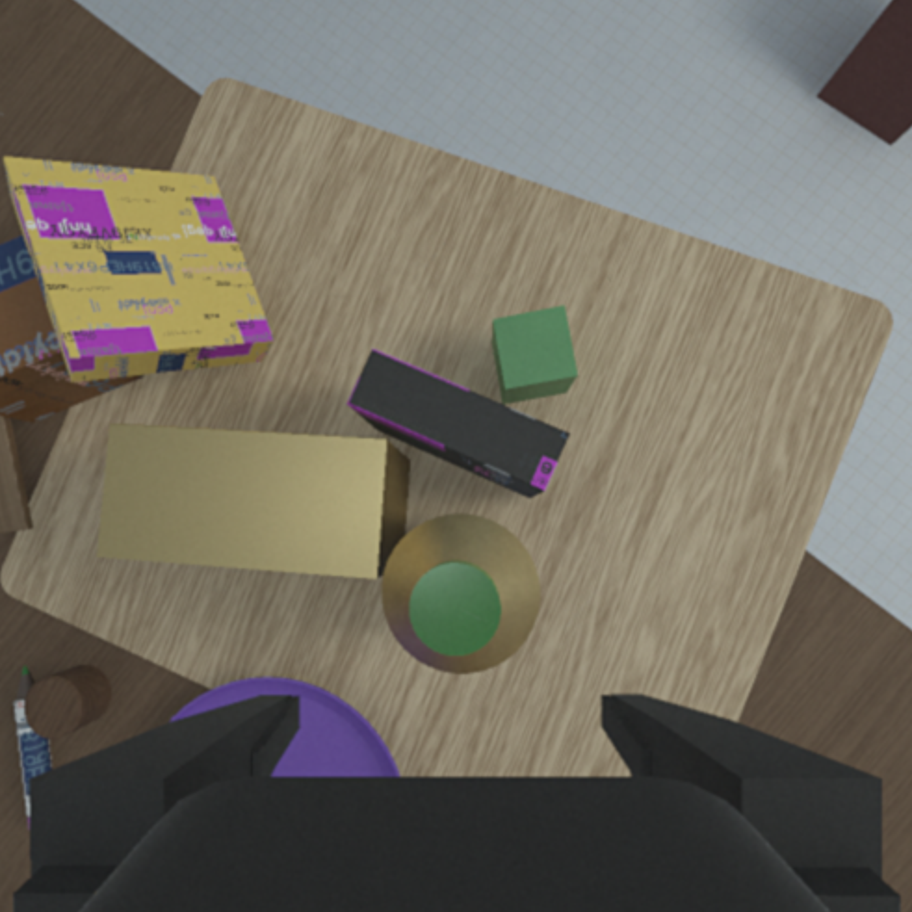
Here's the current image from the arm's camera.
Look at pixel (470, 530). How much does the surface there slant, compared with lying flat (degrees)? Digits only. 54
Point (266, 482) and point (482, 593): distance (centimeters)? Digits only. 11.5
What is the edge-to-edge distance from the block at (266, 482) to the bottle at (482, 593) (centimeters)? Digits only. 0.5
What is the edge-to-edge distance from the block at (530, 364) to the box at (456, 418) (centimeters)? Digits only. 1.5
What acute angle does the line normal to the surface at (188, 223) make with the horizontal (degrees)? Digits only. 51
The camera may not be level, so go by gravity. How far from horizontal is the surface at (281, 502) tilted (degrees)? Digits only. 0
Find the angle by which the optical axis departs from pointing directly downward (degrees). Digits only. 8
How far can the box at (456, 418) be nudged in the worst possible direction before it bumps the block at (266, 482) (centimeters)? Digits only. 0.7
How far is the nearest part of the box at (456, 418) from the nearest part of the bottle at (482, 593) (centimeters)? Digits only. 2.1
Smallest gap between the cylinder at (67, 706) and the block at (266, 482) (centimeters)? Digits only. 9.0
